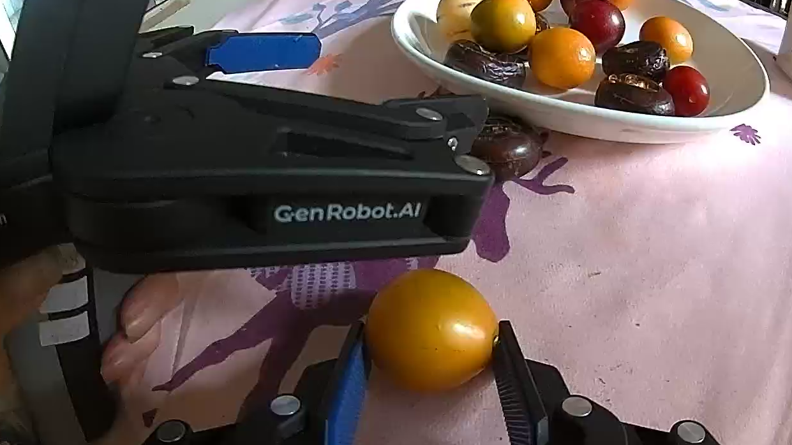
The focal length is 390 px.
Teleop here, how wide is the yellow-orange fruit near (431, 331) so I can set the jaws? A rough figure will do.
=> 37 millimetres
From where this photo was taken, how far away is the yellow-orange fruit near (431, 331)? A rough figure will do.
=> 102 millimetres
